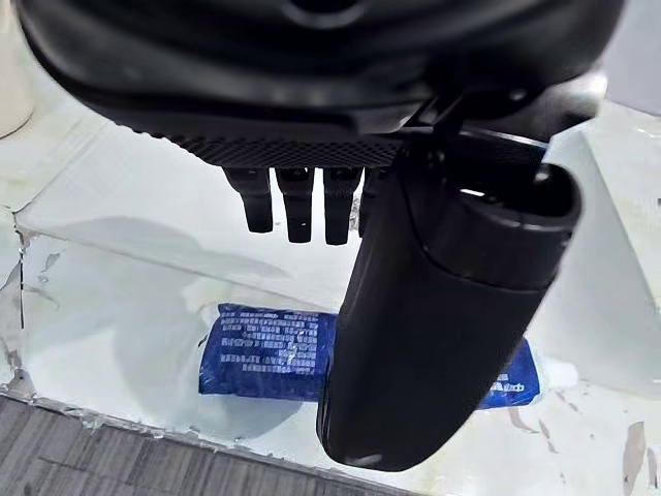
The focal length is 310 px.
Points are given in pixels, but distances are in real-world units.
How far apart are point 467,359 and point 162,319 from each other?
190mm

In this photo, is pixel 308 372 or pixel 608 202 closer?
pixel 308 372

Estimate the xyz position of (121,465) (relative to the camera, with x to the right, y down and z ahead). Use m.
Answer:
(-0.529, 0.482, 0.747)

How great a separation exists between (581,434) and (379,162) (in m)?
0.23

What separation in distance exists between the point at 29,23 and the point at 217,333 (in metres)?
0.14

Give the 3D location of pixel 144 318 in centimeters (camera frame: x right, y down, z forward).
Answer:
(-12.1, 3.4, 19.2)

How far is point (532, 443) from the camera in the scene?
7.35 inches

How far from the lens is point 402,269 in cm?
5.4

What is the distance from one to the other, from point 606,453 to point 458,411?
0.20 meters

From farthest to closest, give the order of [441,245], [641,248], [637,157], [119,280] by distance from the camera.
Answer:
[637,157]
[641,248]
[119,280]
[441,245]

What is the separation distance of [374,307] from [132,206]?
25.4cm

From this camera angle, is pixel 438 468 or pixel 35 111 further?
pixel 35 111

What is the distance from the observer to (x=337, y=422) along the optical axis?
8.1 centimetres

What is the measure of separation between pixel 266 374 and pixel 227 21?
5.81 inches

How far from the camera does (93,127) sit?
0.886 feet

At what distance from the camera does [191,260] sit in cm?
23.8

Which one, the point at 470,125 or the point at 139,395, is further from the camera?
the point at 139,395

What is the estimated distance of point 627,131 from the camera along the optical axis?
1.476 feet

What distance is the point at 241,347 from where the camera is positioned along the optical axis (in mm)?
161

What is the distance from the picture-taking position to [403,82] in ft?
0.15

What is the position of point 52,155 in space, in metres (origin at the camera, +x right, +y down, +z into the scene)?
(-0.216, -0.079, 0.232)

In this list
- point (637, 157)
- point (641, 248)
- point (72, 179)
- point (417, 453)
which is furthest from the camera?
point (637, 157)

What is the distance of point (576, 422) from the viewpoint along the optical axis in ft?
0.65
